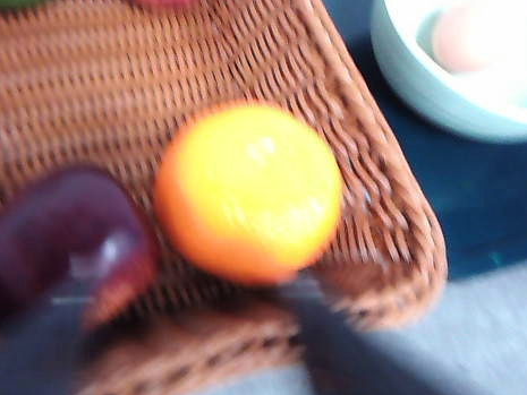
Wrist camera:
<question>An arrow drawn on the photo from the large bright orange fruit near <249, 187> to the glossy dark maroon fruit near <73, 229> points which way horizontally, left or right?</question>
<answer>Left</answer>
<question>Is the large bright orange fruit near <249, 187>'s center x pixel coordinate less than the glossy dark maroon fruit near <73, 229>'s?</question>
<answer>No</answer>
